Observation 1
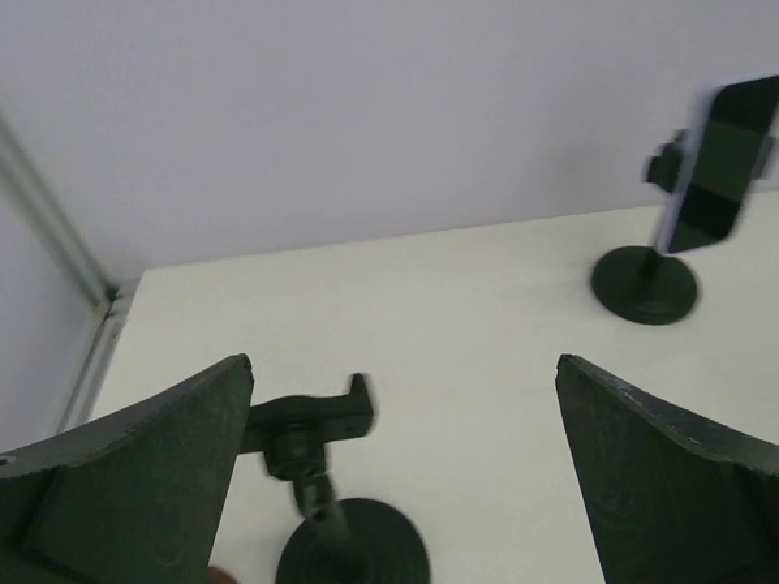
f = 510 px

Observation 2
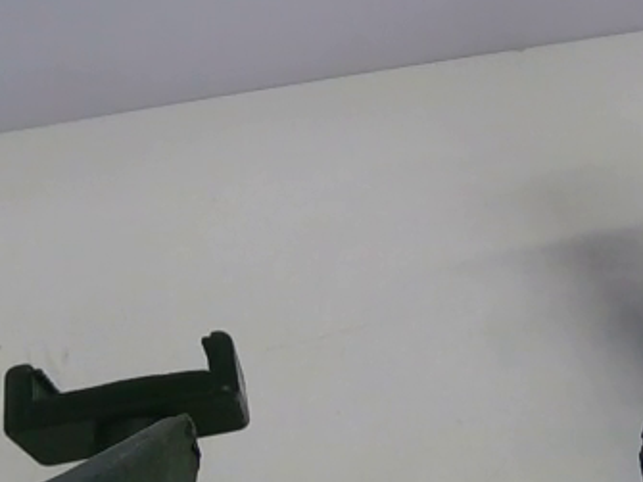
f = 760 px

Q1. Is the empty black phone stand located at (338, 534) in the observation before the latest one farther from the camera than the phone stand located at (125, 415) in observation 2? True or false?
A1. True.

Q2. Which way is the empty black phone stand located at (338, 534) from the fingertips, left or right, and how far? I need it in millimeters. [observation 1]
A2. 40 to the left

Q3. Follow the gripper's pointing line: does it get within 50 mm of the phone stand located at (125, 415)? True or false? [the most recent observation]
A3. False.

